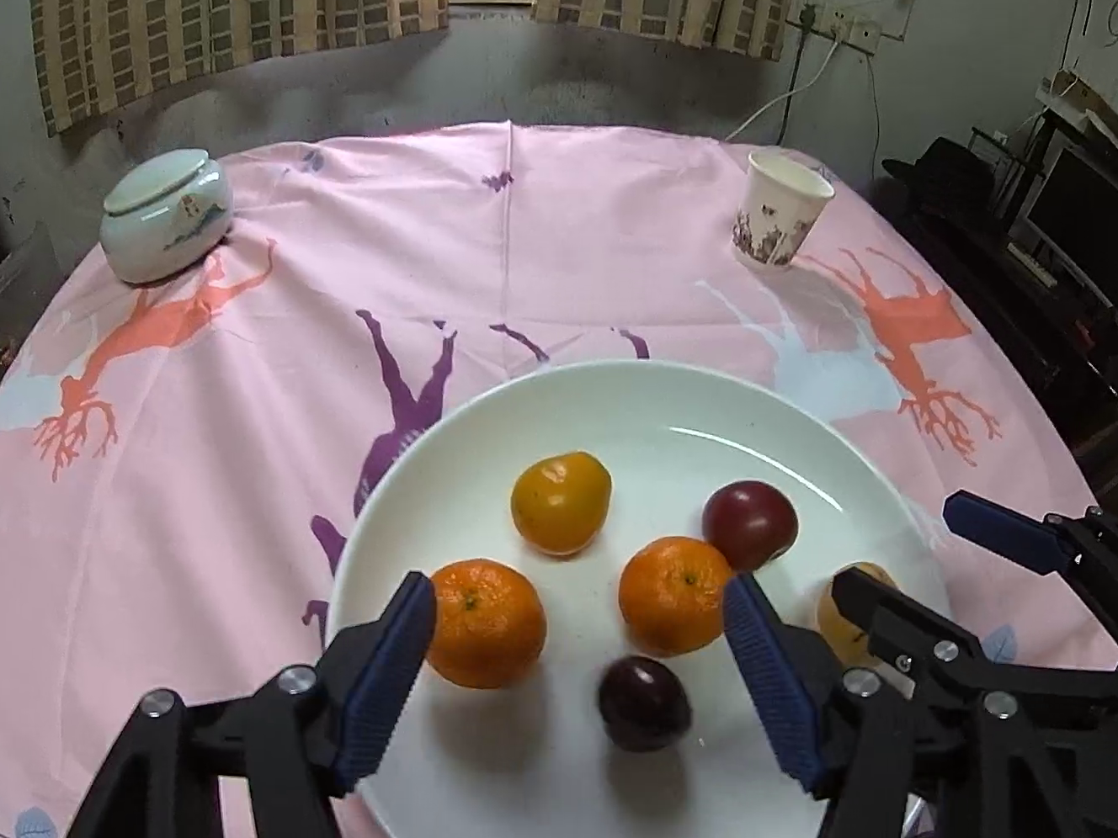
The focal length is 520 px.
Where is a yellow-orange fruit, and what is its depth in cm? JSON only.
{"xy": [561, 501], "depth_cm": 19.5}
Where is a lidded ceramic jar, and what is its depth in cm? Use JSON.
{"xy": [166, 215], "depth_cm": 28.8}
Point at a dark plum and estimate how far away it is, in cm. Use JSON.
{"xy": [643, 703], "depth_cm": 14.9}
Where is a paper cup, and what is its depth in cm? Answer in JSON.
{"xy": [780, 209], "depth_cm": 33.5}
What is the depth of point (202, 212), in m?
0.314
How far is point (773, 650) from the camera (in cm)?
8.8
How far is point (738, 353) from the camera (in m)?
0.311
